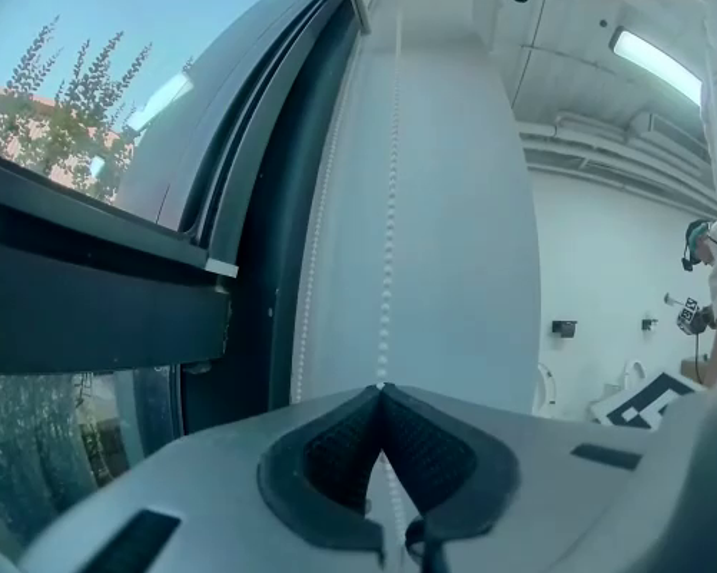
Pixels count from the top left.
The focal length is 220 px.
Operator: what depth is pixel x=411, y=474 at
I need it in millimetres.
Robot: Roughly 77mm.
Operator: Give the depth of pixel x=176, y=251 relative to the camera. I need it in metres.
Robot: Roughly 0.124m.
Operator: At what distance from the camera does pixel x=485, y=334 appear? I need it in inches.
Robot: Roughly 6.4in.
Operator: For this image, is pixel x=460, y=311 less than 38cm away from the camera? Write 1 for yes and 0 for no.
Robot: 1
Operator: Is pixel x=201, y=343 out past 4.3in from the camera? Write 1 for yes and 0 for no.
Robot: 1
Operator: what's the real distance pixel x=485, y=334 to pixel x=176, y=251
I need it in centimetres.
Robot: Roughly 24.2cm.
